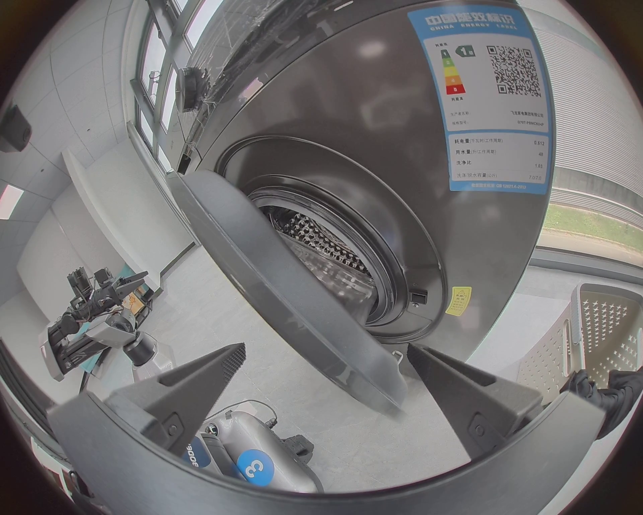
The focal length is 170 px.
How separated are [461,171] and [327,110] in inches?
3.77

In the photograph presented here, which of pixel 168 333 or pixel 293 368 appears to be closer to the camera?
pixel 293 368

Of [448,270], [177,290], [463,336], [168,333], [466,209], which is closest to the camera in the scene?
[466,209]

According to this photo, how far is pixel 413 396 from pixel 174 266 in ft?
12.89

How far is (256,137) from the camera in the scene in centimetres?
14.5

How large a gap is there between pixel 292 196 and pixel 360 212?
0.267 ft

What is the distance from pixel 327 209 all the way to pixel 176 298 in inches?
94.27

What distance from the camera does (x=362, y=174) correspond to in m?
0.12

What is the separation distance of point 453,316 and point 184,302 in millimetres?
2147

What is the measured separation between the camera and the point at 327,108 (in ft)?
0.31

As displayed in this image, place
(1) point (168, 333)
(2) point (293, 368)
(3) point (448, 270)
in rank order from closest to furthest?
(3) point (448, 270)
(2) point (293, 368)
(1) point (168, 333)

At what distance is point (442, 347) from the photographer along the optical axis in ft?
0.75

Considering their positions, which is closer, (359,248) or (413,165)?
(413,165)

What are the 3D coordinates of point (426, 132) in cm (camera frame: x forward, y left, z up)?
(7.8, -6.0, 7.3)

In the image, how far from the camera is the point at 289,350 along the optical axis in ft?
2.33

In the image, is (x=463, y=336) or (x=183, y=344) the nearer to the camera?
(x=463, y=336)

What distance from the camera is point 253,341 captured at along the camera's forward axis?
82.4 cm

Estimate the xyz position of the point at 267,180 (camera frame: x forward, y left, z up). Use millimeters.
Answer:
(192, 65, 91)

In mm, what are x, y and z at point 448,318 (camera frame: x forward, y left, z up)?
(177, -155, -74)

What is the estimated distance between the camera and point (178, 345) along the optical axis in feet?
3.38

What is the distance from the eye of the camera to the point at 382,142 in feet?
0.32

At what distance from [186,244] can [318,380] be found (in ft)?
12.14

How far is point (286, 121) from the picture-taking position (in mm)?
118
